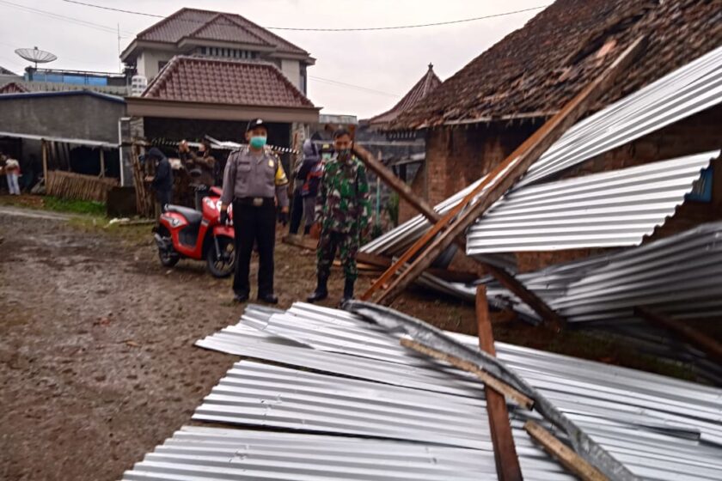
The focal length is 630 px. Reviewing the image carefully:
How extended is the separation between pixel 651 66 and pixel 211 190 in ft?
16.9

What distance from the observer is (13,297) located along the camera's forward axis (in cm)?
644

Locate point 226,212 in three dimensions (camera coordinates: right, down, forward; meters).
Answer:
(-1.32, -0.27, 6.23)

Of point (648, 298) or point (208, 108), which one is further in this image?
point (208, 108)

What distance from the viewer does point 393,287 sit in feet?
15.4

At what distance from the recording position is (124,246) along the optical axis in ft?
33.1

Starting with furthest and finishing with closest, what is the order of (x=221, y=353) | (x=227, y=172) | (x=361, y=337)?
1. (x=227, y=172)
2. (x=221, y=353)
3. (x=361, y=337)

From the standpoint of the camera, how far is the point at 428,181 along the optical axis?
1087 cm

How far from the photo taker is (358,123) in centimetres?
2166

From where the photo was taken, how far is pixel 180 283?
7.29m

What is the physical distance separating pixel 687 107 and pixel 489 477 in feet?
8.60

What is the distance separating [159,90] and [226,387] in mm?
14728

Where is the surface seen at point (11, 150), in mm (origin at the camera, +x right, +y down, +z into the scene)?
(-11009, -2830, 19984)

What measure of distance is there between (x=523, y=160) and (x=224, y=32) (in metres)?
25.7

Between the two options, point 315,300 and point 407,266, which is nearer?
point 407,266

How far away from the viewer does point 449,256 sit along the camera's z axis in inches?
255

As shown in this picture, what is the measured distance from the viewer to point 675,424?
296cm

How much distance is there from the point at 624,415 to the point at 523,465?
32.1 inches

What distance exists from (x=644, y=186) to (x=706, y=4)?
180 inches

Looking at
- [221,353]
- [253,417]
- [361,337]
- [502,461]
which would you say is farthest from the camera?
[221,353]

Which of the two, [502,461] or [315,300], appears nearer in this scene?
[502,461]

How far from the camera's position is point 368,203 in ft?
20.1

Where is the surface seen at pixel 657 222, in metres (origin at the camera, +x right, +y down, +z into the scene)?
(1.39, -0.09, 2.96)
